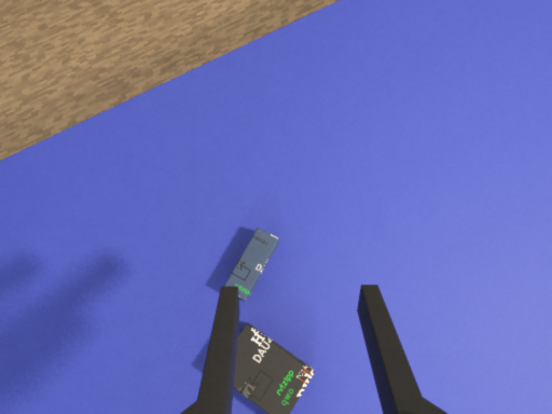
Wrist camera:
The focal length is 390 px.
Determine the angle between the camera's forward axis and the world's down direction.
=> 16°
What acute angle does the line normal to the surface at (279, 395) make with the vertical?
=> 0°
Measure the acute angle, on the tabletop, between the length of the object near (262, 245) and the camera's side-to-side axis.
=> 61°
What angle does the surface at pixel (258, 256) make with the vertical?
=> 90°
